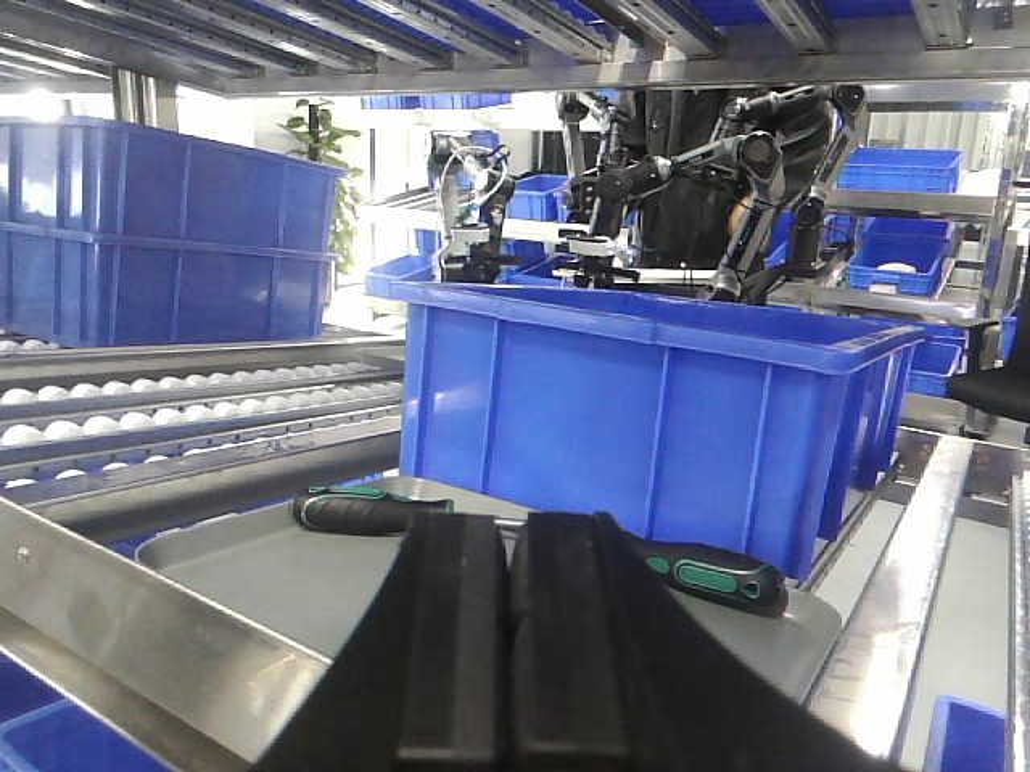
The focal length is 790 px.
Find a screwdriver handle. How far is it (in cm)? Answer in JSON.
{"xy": [728, 578], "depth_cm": 48.1}
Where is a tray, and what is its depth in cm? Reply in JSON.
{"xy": [295, 579], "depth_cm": 47.0}
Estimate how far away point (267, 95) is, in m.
1.479
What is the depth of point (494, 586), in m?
0.097
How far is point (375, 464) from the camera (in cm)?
75.5
